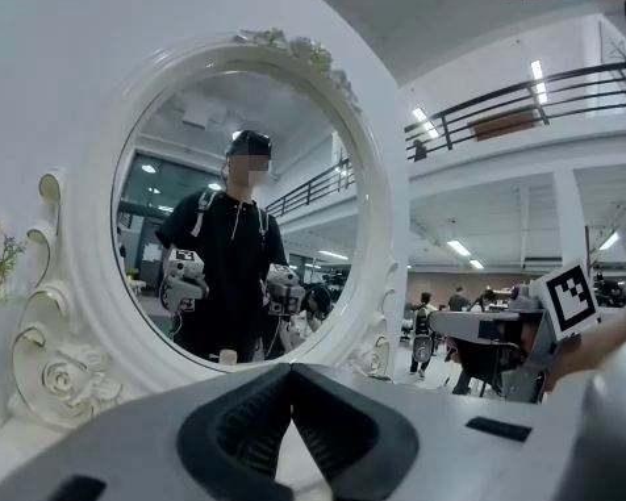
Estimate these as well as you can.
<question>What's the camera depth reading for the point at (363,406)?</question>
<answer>Roughly 0.059 metres.</answer>
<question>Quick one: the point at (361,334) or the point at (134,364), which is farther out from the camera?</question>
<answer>The point at (361,334).</answer>
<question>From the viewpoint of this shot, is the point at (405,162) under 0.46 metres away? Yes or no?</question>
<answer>No.</answer>
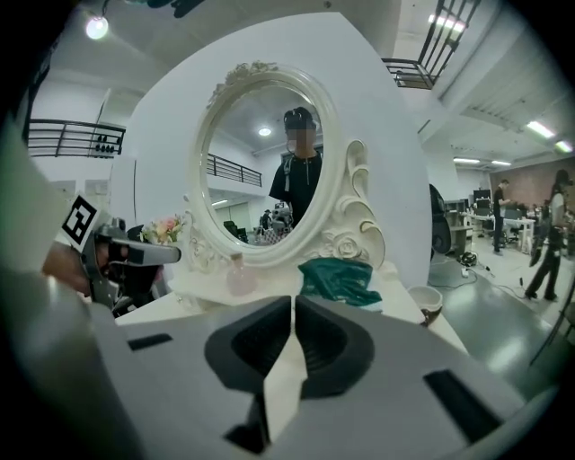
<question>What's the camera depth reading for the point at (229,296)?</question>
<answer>Roughly 0.310 metres.</answer>
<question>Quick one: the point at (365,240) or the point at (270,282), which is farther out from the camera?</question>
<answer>The point at (270,282).</answer>
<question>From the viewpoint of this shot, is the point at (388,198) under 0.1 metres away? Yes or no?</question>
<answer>No.</answer>
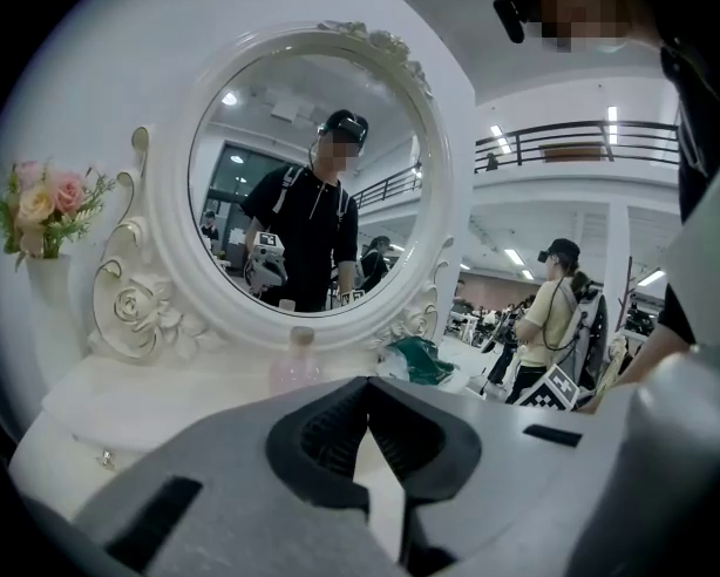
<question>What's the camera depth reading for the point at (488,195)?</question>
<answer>Roughly 2.027 metres.</answer>
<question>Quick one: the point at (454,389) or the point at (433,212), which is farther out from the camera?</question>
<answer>The point at (433,212).</answer>
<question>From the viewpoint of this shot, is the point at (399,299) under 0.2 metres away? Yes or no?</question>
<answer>No.</answer>
